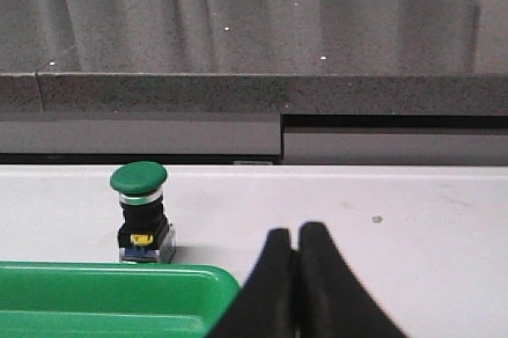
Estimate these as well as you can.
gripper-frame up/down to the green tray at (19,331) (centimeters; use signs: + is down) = 18.5
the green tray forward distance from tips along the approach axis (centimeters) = 19.2
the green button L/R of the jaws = left
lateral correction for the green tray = left
